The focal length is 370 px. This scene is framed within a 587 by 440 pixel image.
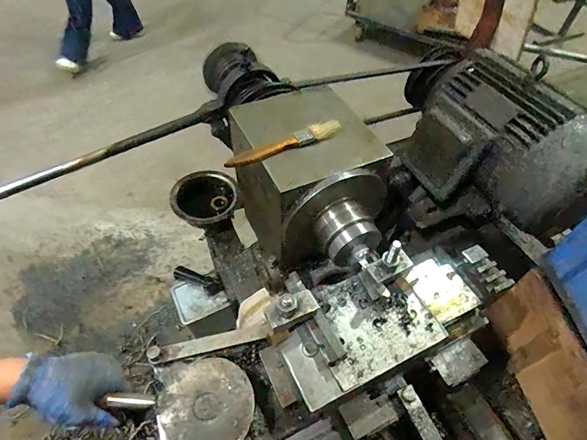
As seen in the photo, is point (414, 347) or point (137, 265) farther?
point (137, 265)

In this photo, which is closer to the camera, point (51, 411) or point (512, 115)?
point (51, 411)

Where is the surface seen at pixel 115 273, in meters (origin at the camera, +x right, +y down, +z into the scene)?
(-0.736, 0.221, 1.539)

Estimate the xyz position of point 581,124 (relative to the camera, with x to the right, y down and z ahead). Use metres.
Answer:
(0.406, -0.135, 0.526)

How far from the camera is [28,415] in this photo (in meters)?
1.15

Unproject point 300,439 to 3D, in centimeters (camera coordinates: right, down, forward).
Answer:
(0.9, 30.6, 51.9)

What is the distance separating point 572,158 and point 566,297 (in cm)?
19.2

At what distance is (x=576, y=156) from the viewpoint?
1.673 ft

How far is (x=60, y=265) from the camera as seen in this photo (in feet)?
5.01

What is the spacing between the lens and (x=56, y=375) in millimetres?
393

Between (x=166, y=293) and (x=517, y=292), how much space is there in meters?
1.27

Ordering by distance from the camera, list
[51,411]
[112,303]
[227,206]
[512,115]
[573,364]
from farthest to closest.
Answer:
[112,303]
[227,206]
[512,115]
[573,364]
[51,411]

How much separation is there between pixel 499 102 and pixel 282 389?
520 millimetres

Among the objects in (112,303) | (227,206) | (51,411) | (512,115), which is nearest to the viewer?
(51,411)

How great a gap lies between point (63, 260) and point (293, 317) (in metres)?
1.49

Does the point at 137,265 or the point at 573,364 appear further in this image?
the point at 137,265

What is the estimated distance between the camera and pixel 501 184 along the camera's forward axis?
1.913 feet

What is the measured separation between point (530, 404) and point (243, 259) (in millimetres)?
513

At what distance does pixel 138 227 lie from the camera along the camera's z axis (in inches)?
65.87

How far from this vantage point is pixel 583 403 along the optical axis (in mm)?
460

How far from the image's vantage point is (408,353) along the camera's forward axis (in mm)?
405

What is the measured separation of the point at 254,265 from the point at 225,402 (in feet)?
1.05

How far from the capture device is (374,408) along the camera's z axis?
423 mm
